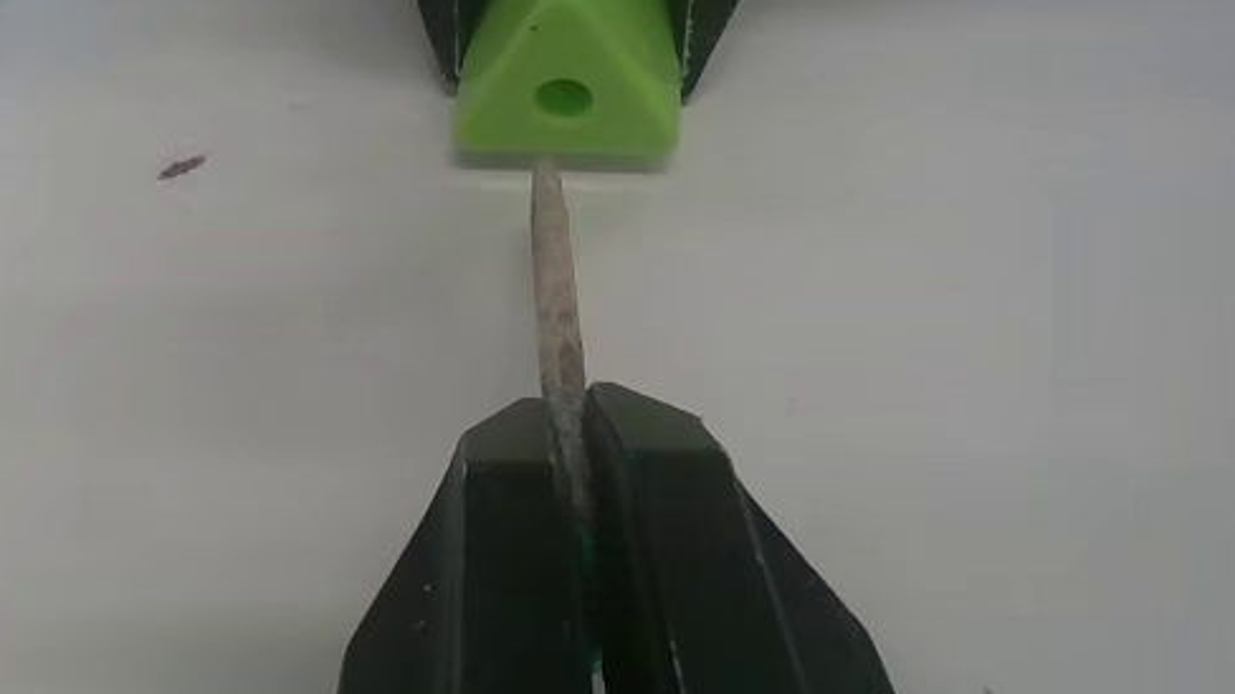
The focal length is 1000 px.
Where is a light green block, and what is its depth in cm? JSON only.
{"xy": [573, 72], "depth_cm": 12.9}
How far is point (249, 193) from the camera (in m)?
0.145
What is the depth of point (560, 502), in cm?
7.3
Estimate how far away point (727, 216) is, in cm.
13.7
